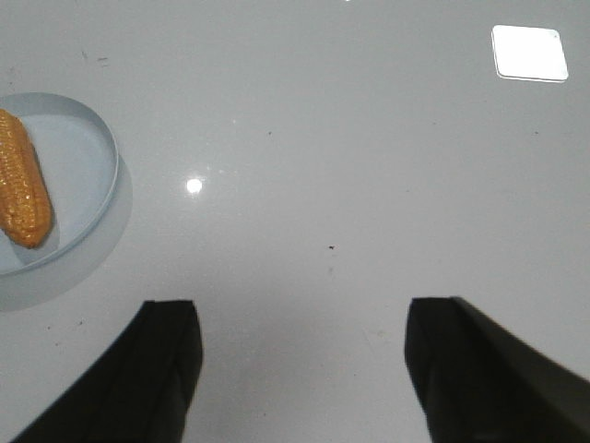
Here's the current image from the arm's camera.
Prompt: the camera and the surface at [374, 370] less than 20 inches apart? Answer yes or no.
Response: Yes

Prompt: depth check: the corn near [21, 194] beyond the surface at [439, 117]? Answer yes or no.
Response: No

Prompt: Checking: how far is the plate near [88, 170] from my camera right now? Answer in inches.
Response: Around 16.5 inches

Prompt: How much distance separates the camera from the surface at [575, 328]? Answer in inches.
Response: Around 14.1 inches

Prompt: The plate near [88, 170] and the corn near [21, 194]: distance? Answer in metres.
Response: Around 0.065 metres

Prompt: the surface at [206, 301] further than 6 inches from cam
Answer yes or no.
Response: Yes

